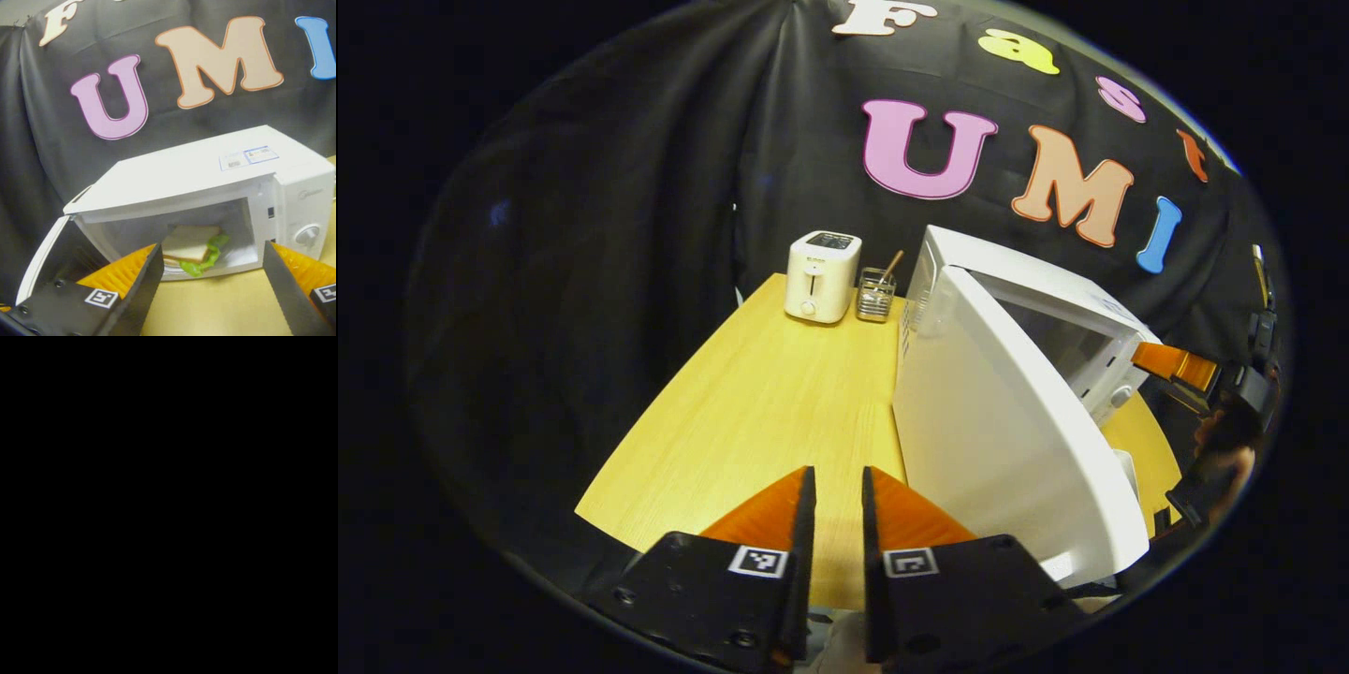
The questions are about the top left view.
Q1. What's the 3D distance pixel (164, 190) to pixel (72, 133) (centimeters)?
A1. roughly 61.6 centimeters

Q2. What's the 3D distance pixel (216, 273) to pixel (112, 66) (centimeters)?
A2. roughly 74.6 centimeters

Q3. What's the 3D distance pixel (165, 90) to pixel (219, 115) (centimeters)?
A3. roughly 20.1 centimeters

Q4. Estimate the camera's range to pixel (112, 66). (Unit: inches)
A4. roughly 23.0 inches

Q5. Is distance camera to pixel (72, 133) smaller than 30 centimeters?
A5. no

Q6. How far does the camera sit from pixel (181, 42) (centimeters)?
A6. roughly 51.0 centimeters

